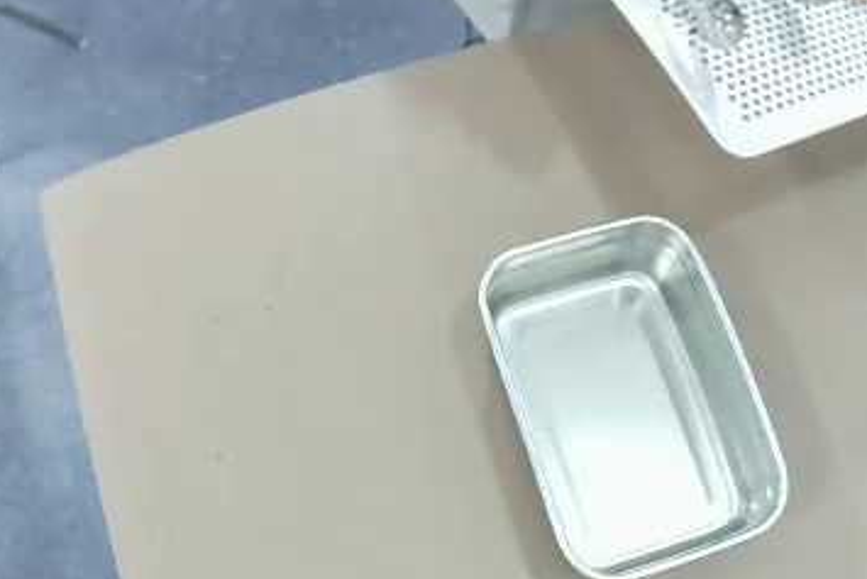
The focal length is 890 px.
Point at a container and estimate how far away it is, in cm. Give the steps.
Pixel: (643, 421)
Edge pixels: (577, 233), (690, 558)
Size in pixels = √((690 - 577)² + (558 - 233)²) = 344 px
Actual size ≈ 19.2 cm
Distance = focal length · actual size / size in pixels = 890 · 19.2 / 344 = 49.7 cm
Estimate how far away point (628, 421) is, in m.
0.490
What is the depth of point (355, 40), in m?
1.584
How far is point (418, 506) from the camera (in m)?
0.493
